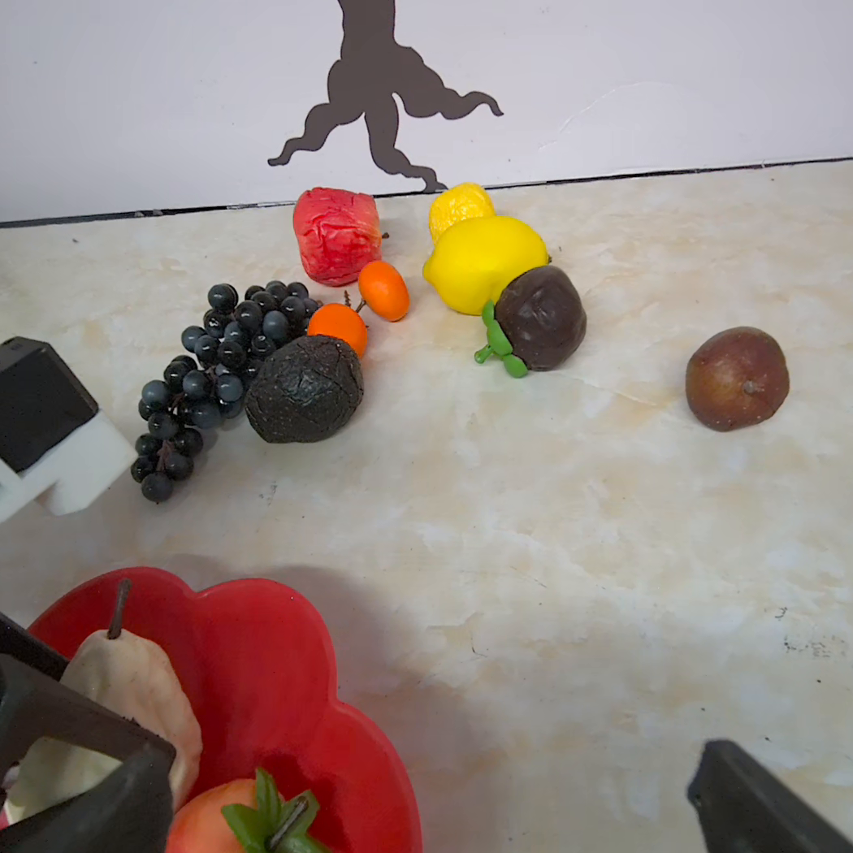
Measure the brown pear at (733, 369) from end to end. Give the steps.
True size ≈ 4.9 cm
Edge pixels: (724, 332), (747, 425)
Apparent size = √((747 - 724)² + (425 - 332)²) = 96 px
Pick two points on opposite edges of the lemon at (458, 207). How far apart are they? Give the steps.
True size ≈ 5.0 cm
Edge pixels: (428, 222), (487, 194)
Apparent size = √((487 - 428)² + (222 - 194)²) = 65 px
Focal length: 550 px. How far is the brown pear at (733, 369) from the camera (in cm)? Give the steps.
Depth = focal length × true size / apparent size = 550 × 4.9 / 96 = 28.1 cm
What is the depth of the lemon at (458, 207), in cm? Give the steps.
Depth = focal length × true size / apparent size = 550 × 5.0 / 65 = 42.3 cm
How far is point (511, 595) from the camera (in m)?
0.28
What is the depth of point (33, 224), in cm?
69.6
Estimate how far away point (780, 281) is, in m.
0.39
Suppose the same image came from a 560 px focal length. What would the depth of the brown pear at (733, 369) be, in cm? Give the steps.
Depth = focal length × true size / apparent size = 560 × 4.9 / 96 = 28.6 cm
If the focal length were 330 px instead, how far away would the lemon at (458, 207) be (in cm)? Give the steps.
Depth = focal length × true size / apparent size = 330 × 5.0 / 65 = 25.4 cm
